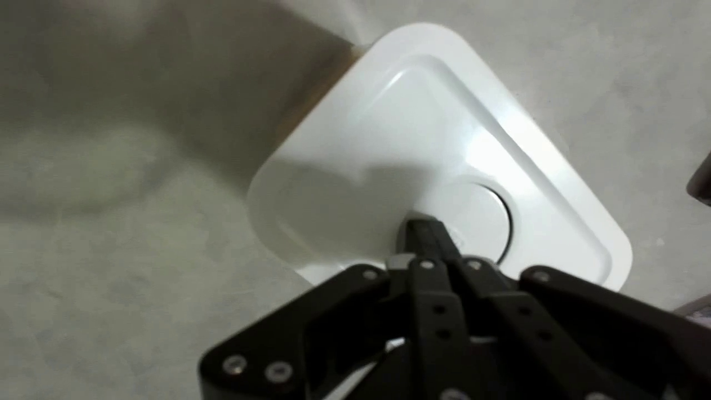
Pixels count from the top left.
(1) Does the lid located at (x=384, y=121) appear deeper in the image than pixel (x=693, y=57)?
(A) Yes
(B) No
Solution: B
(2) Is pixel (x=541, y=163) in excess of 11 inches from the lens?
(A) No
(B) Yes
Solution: A
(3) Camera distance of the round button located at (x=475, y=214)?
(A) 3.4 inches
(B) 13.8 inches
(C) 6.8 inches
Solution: C
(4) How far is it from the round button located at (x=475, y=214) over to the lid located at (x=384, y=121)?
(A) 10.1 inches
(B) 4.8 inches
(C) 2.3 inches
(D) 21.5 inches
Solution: C
